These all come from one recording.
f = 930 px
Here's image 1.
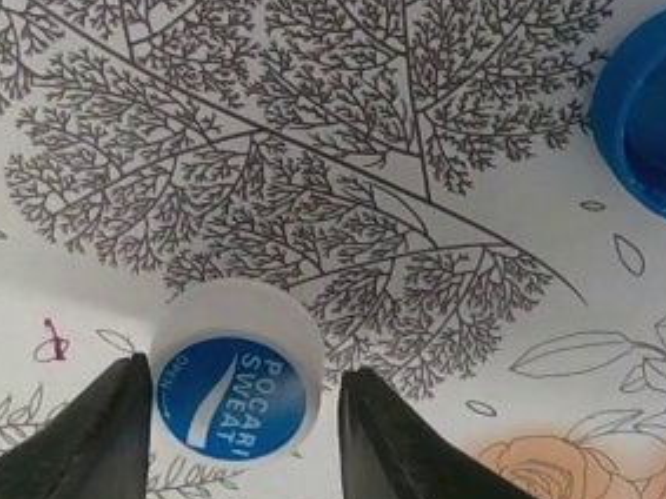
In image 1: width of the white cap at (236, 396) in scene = 2.5 centimetres
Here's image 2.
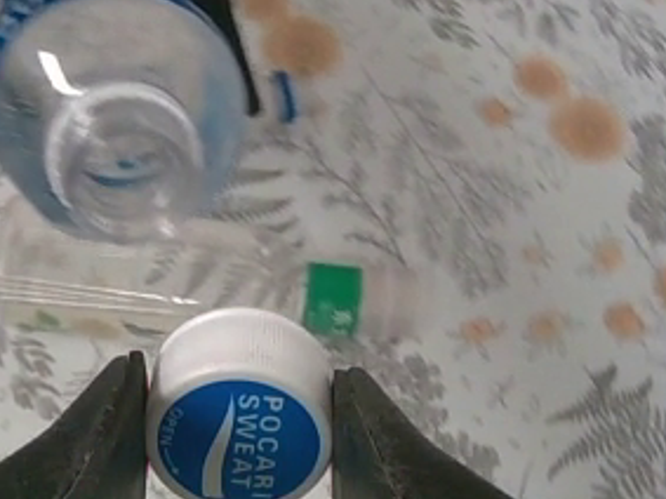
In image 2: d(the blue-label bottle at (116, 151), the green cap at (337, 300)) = 26.1 centimetres
